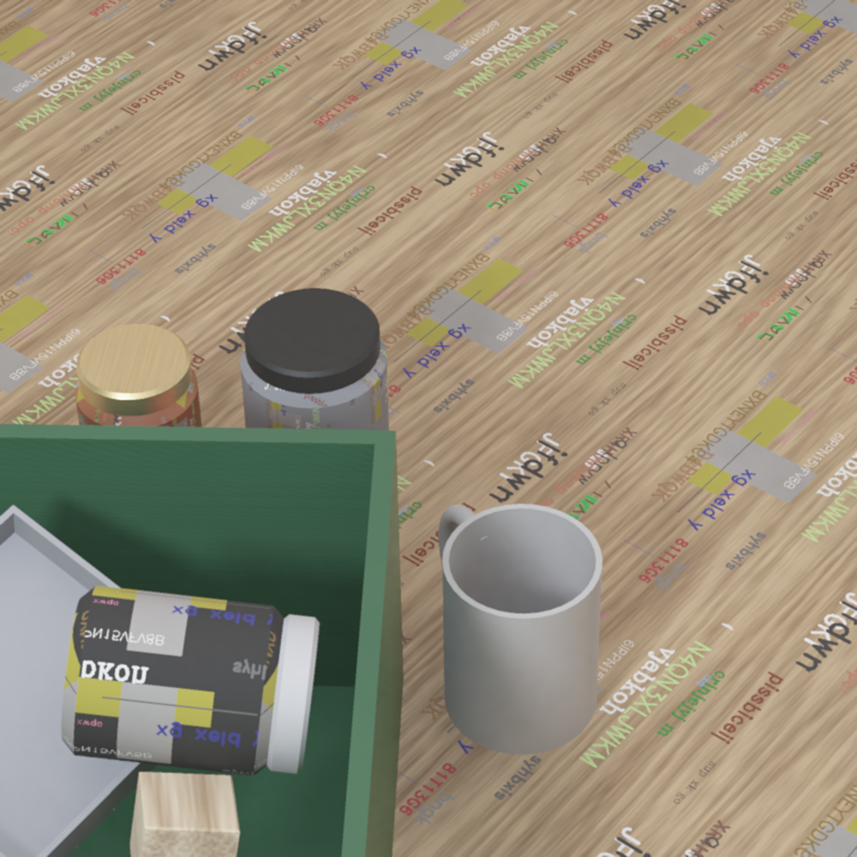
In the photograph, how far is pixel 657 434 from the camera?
150.2 centimetres

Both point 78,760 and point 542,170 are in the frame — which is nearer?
point 78,760

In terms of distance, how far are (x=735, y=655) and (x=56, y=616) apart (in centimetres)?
35.9

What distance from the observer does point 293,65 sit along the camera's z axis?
1762 millimetres

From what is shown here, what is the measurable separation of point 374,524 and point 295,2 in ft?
2.25

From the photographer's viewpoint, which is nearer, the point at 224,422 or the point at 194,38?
the point at 224,422

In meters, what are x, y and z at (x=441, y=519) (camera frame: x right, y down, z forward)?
(0.007, 0.045, 1.358)

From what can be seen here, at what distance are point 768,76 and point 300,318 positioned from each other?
1.585ft

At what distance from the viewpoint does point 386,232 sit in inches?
64.36

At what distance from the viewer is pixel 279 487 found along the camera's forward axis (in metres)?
1.27

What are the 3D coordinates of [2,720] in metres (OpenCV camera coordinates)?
(-0.186, 0.128, 1.196)

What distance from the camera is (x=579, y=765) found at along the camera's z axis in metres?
1.33

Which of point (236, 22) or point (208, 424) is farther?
point (236, 22)

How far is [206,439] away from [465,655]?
6.51 inches

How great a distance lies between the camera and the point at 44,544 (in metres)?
1.23

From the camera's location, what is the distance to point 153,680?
1126 mm

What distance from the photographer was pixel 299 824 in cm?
130.2
